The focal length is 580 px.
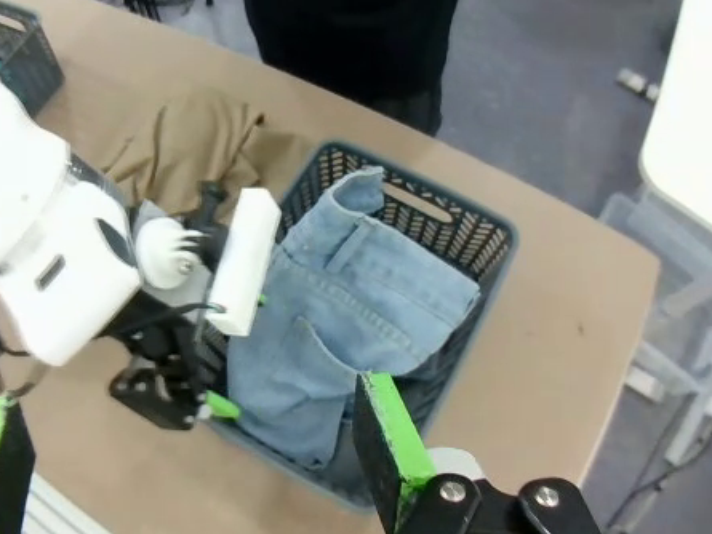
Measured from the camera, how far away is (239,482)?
0.587m

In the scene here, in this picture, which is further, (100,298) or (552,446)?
(552,446)

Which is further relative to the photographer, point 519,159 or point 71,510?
point 519,159

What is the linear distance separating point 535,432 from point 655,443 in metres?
1.113

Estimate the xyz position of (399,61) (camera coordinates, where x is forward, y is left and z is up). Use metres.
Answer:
(0.710, -0.058, 0.262)

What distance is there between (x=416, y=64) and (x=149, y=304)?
0.561 m

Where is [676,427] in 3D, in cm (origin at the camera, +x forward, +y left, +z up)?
(142.8, -90.7, -45.3)

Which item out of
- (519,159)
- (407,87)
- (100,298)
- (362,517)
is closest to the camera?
(100,298)

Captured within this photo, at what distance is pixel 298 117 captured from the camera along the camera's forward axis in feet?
2.396

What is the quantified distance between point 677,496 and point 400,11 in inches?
57.69

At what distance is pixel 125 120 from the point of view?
727mm

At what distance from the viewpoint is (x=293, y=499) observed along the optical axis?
22.47 inches

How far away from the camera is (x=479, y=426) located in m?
0.585

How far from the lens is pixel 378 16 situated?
631 mm

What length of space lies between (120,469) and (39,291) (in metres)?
0.449

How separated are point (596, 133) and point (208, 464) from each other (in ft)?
5.036

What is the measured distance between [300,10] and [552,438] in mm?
566

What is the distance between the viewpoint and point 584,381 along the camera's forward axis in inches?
23.20

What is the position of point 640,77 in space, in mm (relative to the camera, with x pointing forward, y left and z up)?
(1725, -967, 625)

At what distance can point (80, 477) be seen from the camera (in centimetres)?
60.7

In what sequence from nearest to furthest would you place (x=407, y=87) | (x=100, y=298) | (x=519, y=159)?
(x=100, y=298), (x=407, y=87), (x=519, y=159)

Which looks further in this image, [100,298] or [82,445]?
[82,445]

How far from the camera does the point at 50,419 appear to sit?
2.122 ft
